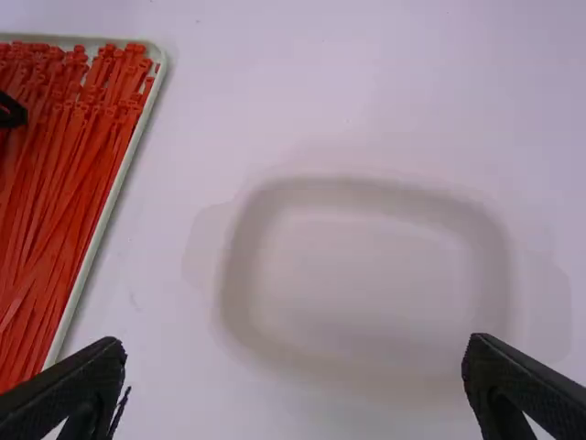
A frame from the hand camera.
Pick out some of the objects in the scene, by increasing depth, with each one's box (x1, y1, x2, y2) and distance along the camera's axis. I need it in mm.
black plastic part: [0, 91, 27, 128]; 312 mm
red zip tie: [139, 77, 155, 106]; 346 mm
red zip tie: [95, 58, 113, 87]; 355 mm
red zip tie: [84, 57, 103, 89]; 356 mm
white plastic tray: [0, 33, 168, 369]; 380 mm

